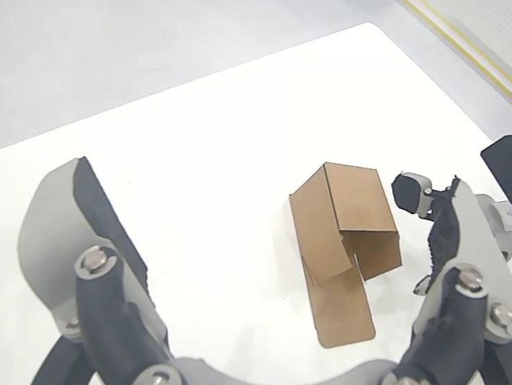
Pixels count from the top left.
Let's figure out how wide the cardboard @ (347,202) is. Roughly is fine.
114 mm
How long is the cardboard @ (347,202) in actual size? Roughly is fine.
202 mm
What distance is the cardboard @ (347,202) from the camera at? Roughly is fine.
359 mm
